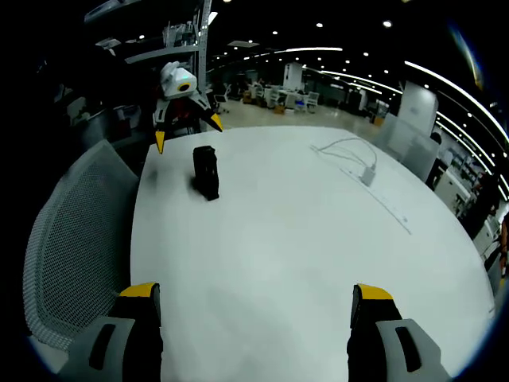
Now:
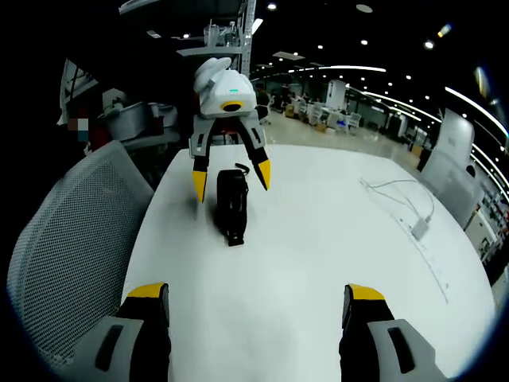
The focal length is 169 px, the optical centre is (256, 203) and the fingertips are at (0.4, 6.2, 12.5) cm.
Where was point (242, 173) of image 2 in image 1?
[210, 148]
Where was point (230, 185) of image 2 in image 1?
[203, 157]
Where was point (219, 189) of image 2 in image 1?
[195, 162]
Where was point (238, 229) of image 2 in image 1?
[213, 189]
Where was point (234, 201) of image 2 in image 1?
[208, 166]
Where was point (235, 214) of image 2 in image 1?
[209, 178]
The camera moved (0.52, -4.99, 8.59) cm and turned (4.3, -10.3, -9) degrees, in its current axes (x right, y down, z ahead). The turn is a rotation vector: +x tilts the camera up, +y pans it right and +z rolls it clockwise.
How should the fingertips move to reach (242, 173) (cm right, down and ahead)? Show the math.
Same point in image 1: (210, 148)
Lens distortion: too large to triangulate
Estimated depth ≈ 25.7 cm
Right of the camera = (x − centre x) × depth / focal length = (242 − 256) × 25.7 / 169 = -2.1 cm
Down from the camera = (y − centre y) × depth / focal length = (173 − 203) × 25.7 / 169 = -4.6 cm
From the fingertips = (right, down, depth) − fingertips = (-2.1, -4.6, 25.7) − (0.4, 6.2, 12.5) = (-2.5, -10.8, 13.2) cm
Would the fingertips close on that exact spot? no
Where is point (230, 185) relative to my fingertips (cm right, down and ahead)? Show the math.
Same point in image 1: (203, 157)
Lens distortion: too large to triangulate
Estimated depth ≈ 24.5 cm
Right of the camera = (x − centre x) × depth / focal length = (230 − 256) × 24.5 / 169 = -3.8 cm
Down from the camera = (y − centre y) × depth / focal length = (185 − 203) × 24.5 / 169 = -2.6 cm
From the fingertips = (right, down, depth) − fingertips = (-3.8, -2.6, 24.5) − (0.4, 6.2, 12.5) = (-4.2, -8.8, 12.0) cm
Would the fingertips close on that exact spot? no
